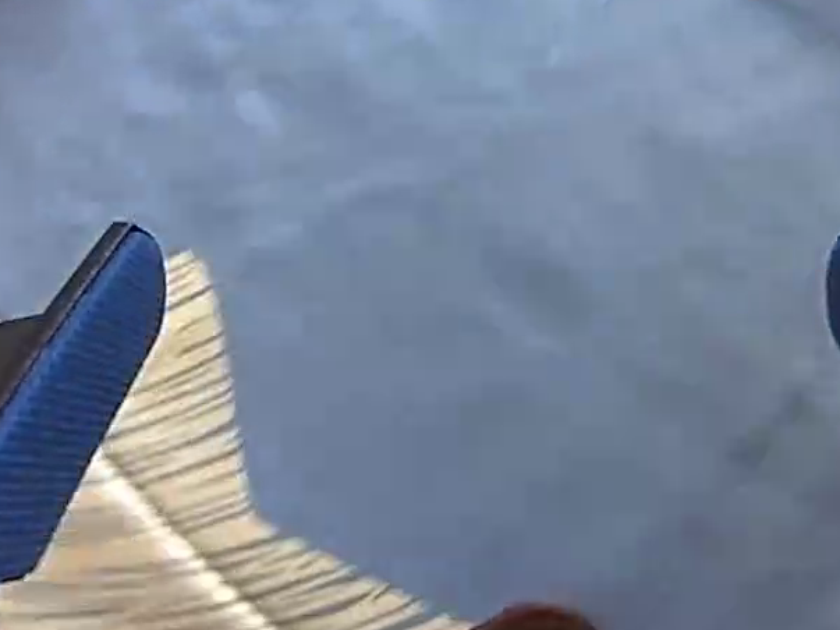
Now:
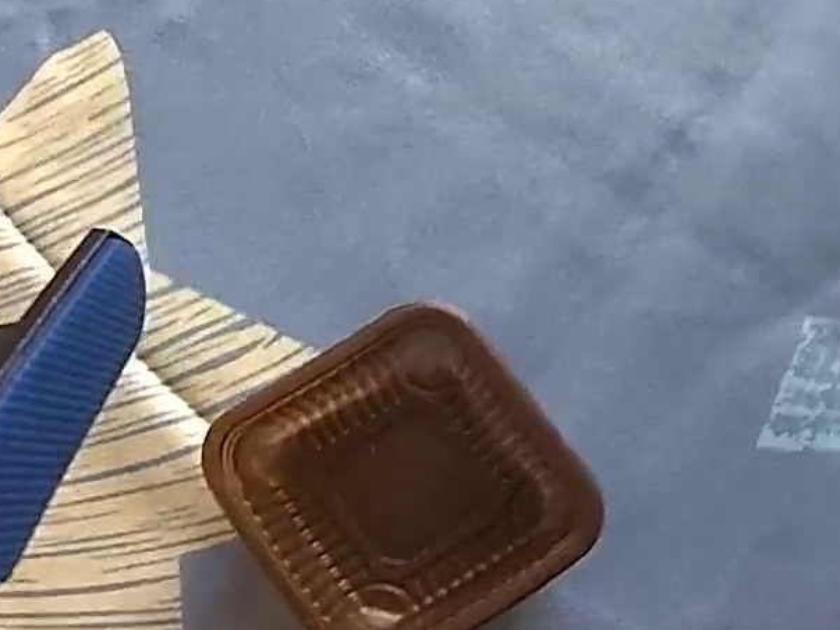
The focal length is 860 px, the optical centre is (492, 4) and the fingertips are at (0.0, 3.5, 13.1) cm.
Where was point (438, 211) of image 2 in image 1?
[552, 479]
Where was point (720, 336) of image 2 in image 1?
[816, 589]
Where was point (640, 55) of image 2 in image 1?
[767, 312]
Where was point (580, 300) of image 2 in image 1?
[686, 564]
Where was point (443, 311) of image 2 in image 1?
[556, 608]
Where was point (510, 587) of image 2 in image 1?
out of view
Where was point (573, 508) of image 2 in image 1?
out of view
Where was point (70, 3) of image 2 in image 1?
[148, 212]
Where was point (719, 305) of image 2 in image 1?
[818, 561]
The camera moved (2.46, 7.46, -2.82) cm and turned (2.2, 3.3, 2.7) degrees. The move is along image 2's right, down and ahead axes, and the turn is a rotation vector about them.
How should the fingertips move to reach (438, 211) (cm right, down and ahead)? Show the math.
Match in image 1: (552, 479)
Lens distortion: too large to triangulate
Estimated depth ≈ 22.2 cm
Right of the camera = (x - centre x) * depth / focal length = (438 - 492) * 22.2 / 860 = -1.4 cm
Down from the camera = (y - centre y) * depth / focal length = (211 - 4) * 22.2 / 860 = 5.3 cm
From the fingertips = (right, down, depth) - fingertips = (-1.4, 5.3, 22.2) - (0.0, 3.5, 13.1) = (-1.4, 1.8, 9.1) cm
Would closing now pinch that exact spot? no
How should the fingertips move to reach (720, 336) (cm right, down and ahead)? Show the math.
Match in image 1: (816, 589)
Lens distortion: too large to triangulate
Estimated depth ≈ 20.6 cm
Right of the camera ≈ 5.9 cm
Down from the camera ≈ 8.6 cm
From the fingertips = (right, down, depth) - fingertips = (5.9, 8.6, 20.6) - (0.0, 3.5, 13.1) = (5.9, 5.1, 7.5) cm
Would closing now pinch that exact spot? no
